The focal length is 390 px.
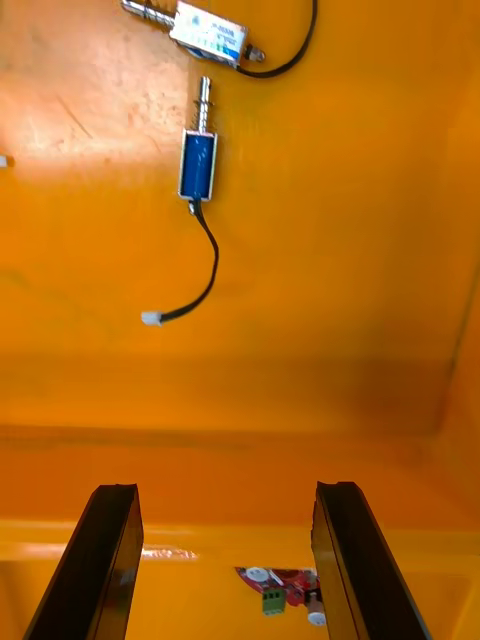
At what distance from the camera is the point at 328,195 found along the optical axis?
0.195 m

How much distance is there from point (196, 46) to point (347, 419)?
214 mm

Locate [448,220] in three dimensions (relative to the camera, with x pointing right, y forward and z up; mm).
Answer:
(111, 199, 46)

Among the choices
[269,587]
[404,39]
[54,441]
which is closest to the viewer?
[404,39]

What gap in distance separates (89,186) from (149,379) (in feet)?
0.372

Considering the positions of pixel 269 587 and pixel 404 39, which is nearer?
pixel 404 39

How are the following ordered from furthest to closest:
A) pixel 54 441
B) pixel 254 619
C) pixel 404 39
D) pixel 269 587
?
pixel 254 619 > pixel 269 587 > pixel 54 441 > pixel 404 39

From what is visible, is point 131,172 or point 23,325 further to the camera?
point 23,325

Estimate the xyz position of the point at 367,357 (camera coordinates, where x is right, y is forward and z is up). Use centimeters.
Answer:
(8.0, 22.9, -2.7)

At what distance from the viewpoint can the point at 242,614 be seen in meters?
0.318

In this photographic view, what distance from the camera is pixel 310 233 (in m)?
0.202

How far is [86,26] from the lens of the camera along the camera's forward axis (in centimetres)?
17.0

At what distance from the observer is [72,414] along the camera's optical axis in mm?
247

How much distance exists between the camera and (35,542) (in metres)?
0.199

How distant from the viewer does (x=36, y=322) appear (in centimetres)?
22.4

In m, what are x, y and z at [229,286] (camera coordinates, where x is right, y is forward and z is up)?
(0.000, 0.214, 0.013)

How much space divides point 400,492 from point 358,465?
0.026 m

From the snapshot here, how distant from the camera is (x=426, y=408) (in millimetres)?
241

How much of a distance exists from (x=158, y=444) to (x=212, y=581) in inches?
5.70

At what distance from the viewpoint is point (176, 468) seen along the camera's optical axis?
0.743ft

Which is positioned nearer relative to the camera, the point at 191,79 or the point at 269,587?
the point at 191,79

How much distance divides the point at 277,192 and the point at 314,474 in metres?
0.157

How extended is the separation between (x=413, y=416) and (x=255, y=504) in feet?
0.373
